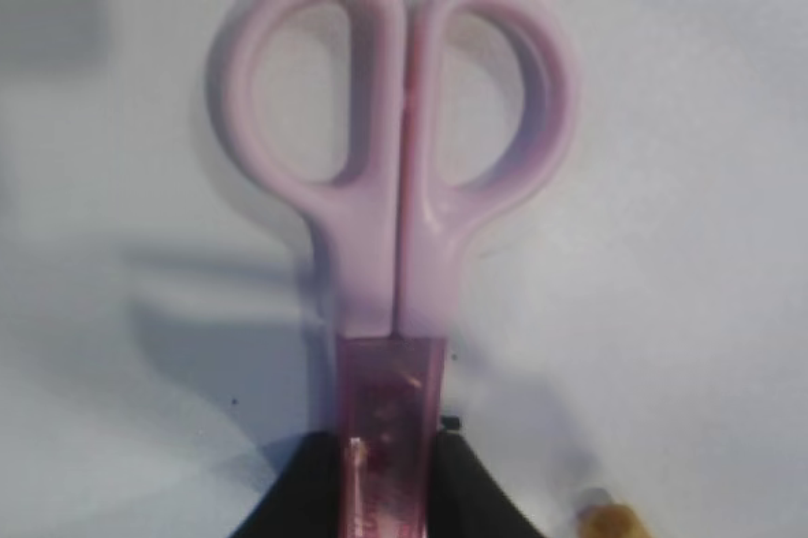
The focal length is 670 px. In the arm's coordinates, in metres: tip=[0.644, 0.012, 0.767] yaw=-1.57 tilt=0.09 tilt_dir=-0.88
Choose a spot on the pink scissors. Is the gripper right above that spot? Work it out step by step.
Pink scissors: pixel (395, 225)
Spot straight below the gripper: (384, 482)
Error right in the picture ≈ 0.001 m
Error up in the picture ≈ 0.047 m
Picture right, in the arm's axes = (cos(yaw), sin(yaw)) = (cos(-1.57), sin(-1.57)) = (0.001, -1.000)
Picture up, in the arm's axes = (-sin(yaw), cos(yaw)) = (1.000, 0.001)
Move = error right × picture right + error up × picture up = 0.001 × (0.001, -1.000) + 0.047 × (1.000, 0.001) = (0.047, -0.001) m
Target = tip + move = (0.644, 0.012) + (0.047, -0.001) = (0.691, 0.011) m
Length of the move = √(0.047² + (-0.001)²) = 0.047 m
Lined up (within 0.02 m)? 0.047 ≥ 0.02, so no
